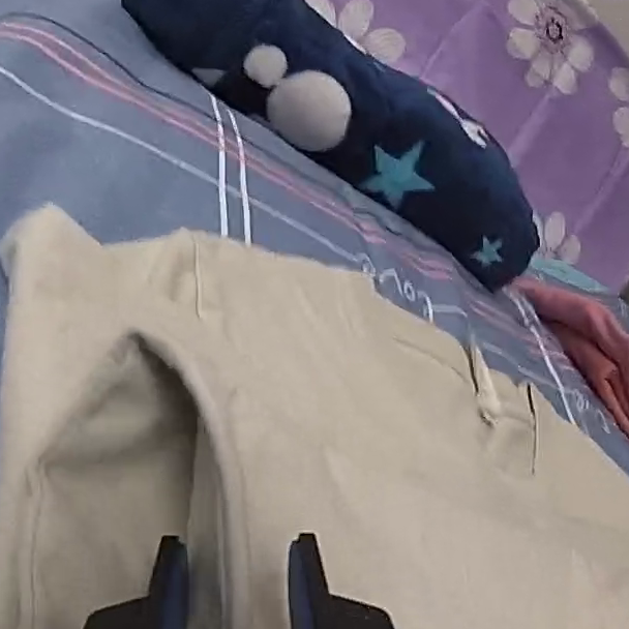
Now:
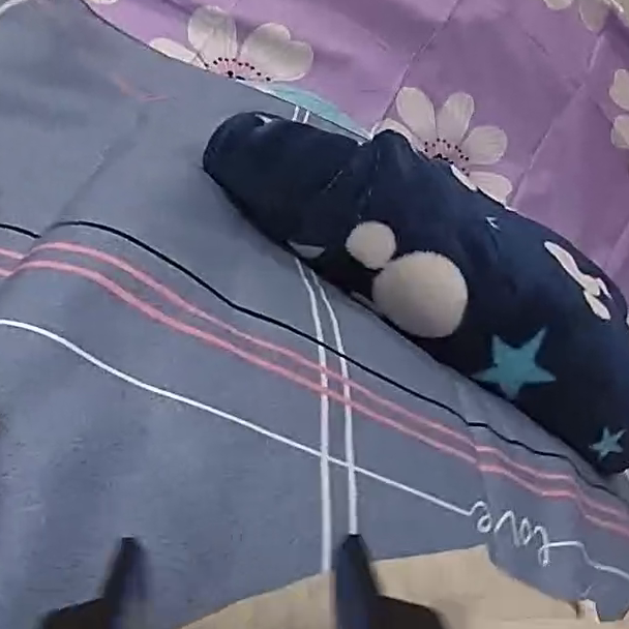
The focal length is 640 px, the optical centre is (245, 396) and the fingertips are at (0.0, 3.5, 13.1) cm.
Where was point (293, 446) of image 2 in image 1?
[196, 173]
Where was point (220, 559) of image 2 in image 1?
[138, 221]
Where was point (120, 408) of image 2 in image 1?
[57, 120]
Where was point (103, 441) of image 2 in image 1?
[44, 133]
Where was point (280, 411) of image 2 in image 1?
[186, 152]
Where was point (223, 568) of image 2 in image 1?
[141, 225]
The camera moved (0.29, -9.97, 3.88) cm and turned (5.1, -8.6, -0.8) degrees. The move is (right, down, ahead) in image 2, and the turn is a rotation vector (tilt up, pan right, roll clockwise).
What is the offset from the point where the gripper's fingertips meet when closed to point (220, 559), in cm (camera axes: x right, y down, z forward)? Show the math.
In image 1: (138, 221)
Lens distortion: small
Corrected for the turn = (138, 221) rotated by (-5.1, 8.6, 0.8) degrees = (238, 282)
Parallax in y = 282 - 559 = -277 px
Pixels from centre = 282 - 396 = -114 px
Depth = (focal length × move down - pixels from centre × move ahead) / parallax = (640 × (-9.97) - (-114) × 3.88) / (-277) = (-6380.8 - (-442.32)) / (-277) = -5938.48 / (-277) = 21.4 cm
Right of the camera ≈ -0.9 cm
Down from the camera ≈ 5.6 cm
From the fingertips = (right, down, depth) - fingertips = (-0.9, 5.6, 21.4) - (0.0, 3.5, 13.1) = (-0.9, 2.1, 8.3) cm
If I closed now, would that point be between the fingertips? no
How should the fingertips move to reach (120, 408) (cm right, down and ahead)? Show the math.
In image 1: (57, 120)
Lens distortion: too large to triangulate
Estimated depth ≈ 22.4 cm
Right of the camera = (x - centre x) × depth / focal length = (120 - 245) × 22.4 / 640 = -4.4 cm
Down from the camera = (y - centre y) × depth / focal length = (408 - 396) × 22.4 / 640 = 0.4 cm
From the fingertips = (right, down, depth) - fingertips = (-4.4, 0.4, 22.4) - (0.0, 3.5, 13.1) = (-4.4, -3.1, 9.3) cm
If I closed now, would that point be between the fingertips? no
